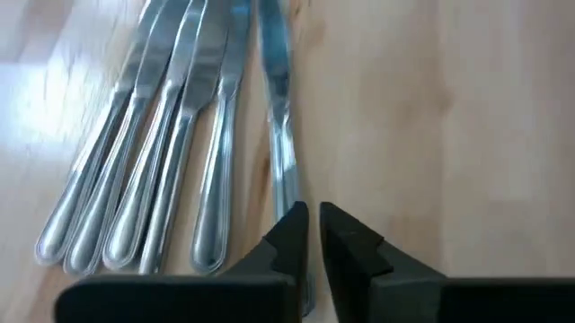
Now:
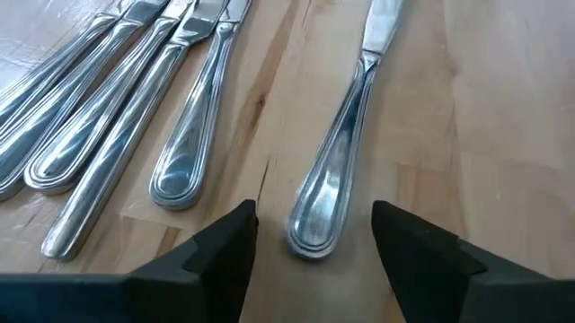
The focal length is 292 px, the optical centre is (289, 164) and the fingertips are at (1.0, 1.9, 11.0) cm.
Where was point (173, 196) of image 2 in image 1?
[208, 267]
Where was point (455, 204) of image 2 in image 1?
[438, 251]
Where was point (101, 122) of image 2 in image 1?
[143, 204]
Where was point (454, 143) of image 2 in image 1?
[440, 188]
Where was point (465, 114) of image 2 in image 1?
[453, 155]
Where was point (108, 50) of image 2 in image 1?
[132, 125]
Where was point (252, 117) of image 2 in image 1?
[261, 183]
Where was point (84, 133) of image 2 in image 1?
[134, 215]
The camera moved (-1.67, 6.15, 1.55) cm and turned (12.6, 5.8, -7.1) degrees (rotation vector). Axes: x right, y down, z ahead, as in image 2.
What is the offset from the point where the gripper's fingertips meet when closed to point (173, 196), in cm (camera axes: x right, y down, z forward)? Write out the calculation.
In image 1: (208, 267)
Lens distortion: small
Corrected for the turn = (208, 267) rotated by (-12.6, -5.8, 7.1) degrees = (145, 337)
Parallax in y = 337 − 196 = 141 px
Pixels from centre = 337 − 164 = 173 px
Depth = (focal length × move down − pixels from centre × move ahead) / parallax = (292 × 6.15 − 173 × 1.55) / 141 = (1795.8 − 268.15) / 141 = 1527.65 / 141 = 10.8 cm
Right of the camera = (x − centre x) × depth / focal length = (173 − 289) × 10.8 / 292 = -4.3 cm
Down from the camera = (y − centre y) × depth / focal length = (196 − 164) × 10.8 / 292 = 1.2 cm
Offset = (right, down, depth) − fingertips = (-4.3, 1.2, 10.8) − (1.0, 1.9, 11.0) = (-5.3, -0.7, -0.2) cm
Between the fingers? no
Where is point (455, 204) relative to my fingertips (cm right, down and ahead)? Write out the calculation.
In image 1: (438, 251)
Lens distortion: small
Corrected for the turn = (438, 251) rotated by (-12.6, -5.8, 7.1) degrees = (399, 339)
Parallax in y = 339 − 204 = 135 px
Pixels from centre = 339 − 164 = 175 px
Depth = (focal length × move down − pixels from centre × move ahead) / parallax = (292 × 6.15 − 175 × 1.55) / 135 = (1795.8 − 271.25) / 135 = 1524.55 / 135 = 11.3 cm
Right of the camera = (x − centre x) × depth / focal length = (455 − 289) × 11.3 / 292 = 6.4 cm
Down from the camera = (y − centre y) × depth / focal length = (204 − 164) × 11.3 / 292 = 1.5 cm
Offset = (right, down, depth) − fingertips = (6.4, 1.5, 11.3) − (1.0, 1.9, 11.0) = (5.4, -0.4, 0.3) cm
Between the fingers? no
